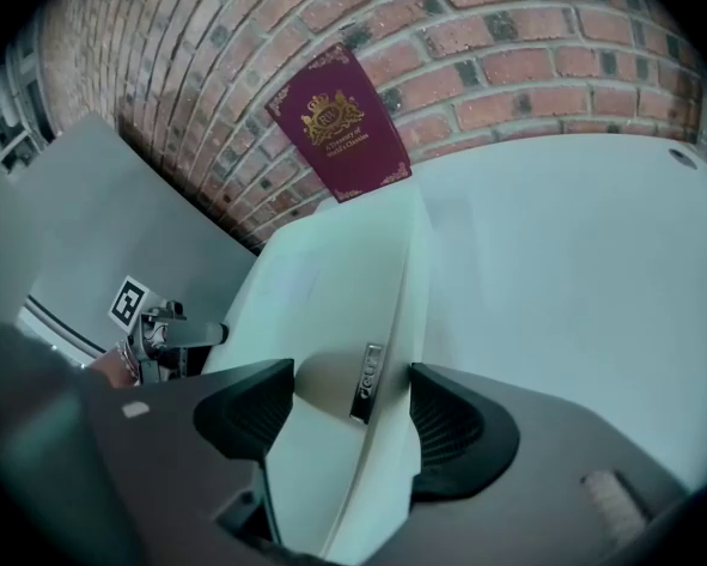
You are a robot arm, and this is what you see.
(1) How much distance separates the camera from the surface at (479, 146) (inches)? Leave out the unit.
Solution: 8.3
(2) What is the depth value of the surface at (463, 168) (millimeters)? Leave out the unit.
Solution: 211
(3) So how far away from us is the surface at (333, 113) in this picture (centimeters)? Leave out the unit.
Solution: 19.5
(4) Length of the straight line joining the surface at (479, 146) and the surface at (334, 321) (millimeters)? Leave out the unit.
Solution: 341
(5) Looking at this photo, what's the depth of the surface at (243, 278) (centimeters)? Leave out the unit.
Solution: 57.3
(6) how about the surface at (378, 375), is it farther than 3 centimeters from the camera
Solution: yes
